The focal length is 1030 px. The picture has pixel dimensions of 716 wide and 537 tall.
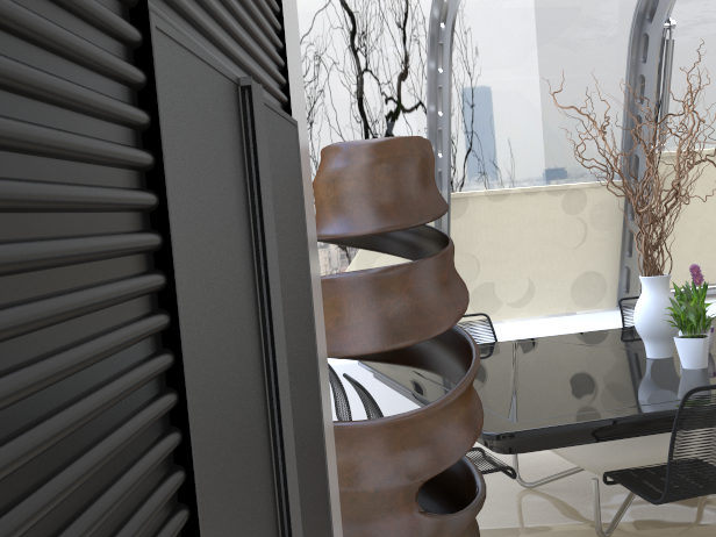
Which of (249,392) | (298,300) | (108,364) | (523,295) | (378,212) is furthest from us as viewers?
(523,295)

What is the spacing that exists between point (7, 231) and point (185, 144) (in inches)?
15.7

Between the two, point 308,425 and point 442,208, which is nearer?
point 308,425

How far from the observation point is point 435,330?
268 cm

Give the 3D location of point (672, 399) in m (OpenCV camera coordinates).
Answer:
(1.31, 0.55, 4.24)

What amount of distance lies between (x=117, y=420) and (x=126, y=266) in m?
0.11

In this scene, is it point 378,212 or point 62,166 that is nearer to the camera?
point 62,166

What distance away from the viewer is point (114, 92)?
74 centimetres

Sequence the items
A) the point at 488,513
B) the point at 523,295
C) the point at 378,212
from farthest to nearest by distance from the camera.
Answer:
the point at 523,295 > the point at 488,513 > the point at 378,212

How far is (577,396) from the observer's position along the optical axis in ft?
14.6

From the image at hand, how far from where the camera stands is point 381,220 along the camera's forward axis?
269 cm

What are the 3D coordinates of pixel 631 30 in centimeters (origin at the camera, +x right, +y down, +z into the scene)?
(199, -173, 745)

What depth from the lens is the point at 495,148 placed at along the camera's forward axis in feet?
24.7

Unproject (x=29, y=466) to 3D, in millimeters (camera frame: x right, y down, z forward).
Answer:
(-164, 99, 521)

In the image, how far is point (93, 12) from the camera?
68cm

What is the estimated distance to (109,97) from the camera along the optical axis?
2.30 ft

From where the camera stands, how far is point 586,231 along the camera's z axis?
783cm

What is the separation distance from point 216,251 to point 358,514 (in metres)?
1.89

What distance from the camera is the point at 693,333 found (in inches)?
211

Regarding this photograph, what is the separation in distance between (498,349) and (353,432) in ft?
11.7

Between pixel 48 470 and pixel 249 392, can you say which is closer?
pixel 48 470

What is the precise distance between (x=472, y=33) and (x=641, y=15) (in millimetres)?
1259

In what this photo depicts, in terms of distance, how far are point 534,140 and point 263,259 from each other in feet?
21.4
